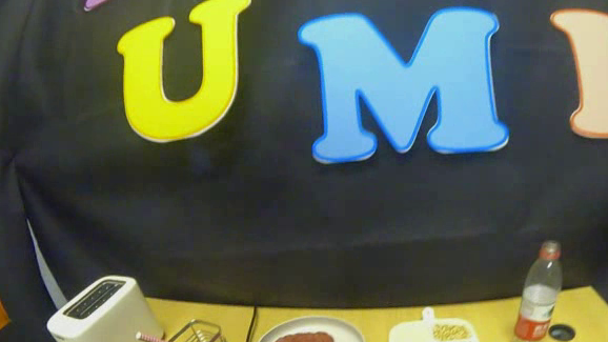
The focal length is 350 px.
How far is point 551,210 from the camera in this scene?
0.491 m

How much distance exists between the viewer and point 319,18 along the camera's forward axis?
1.753 ft

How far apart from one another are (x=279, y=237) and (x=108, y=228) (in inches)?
17.96

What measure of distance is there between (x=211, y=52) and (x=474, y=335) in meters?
0.751

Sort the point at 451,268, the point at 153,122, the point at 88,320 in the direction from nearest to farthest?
the point at 88,320 < the point at 451,268 < the point at 153,122

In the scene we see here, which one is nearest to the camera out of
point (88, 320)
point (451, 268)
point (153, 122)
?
point (88, 320)

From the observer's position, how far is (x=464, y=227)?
1.787ft

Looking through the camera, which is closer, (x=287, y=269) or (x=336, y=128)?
(x=336, y=128)

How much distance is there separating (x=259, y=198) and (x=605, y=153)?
664 mm

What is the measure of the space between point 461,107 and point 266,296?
577 mm

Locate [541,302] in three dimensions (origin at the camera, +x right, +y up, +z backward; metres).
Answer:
(0.346, -0.213, -0.372)

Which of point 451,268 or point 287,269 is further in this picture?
point 287,269

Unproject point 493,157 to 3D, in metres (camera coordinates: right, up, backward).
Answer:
(0.315, 0.035, -0.505)

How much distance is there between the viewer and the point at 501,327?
481mm

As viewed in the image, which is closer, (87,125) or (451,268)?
(451,268)

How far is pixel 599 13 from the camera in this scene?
391 mm

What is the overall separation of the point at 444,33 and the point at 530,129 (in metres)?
0.237

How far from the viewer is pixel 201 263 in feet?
2.309

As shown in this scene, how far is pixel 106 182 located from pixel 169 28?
0.412m

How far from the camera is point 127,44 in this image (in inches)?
24.73

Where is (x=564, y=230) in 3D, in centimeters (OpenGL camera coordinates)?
(48.6, -11.4, -49.0)

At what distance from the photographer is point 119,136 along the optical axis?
0.676 metres

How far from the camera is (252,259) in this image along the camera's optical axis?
2.198 ft
